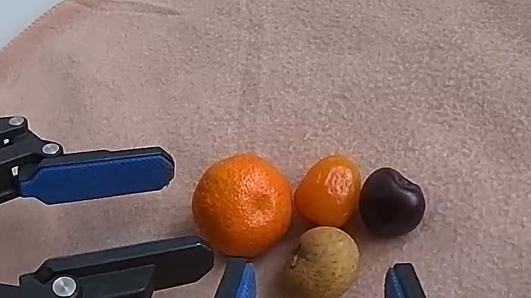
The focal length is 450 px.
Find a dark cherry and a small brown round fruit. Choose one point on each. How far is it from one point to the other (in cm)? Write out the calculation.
Dark cherry: pixel (391, 208), depth ≈ 15.4 cm
Small brown round fruit: pixel (322, 267), depth ≈ 14.2 cm
Offset across the image ≈ 3.0 cm
Depth offset = 15.4 - 14.2 = 1.2 cm
Distance = √(offset across the image² + depth offset²) = √(3.0² + 1.2²) = 3.2 cm
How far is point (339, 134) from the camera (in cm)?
19.1
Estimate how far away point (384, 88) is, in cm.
19.9
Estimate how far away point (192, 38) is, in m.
0.240
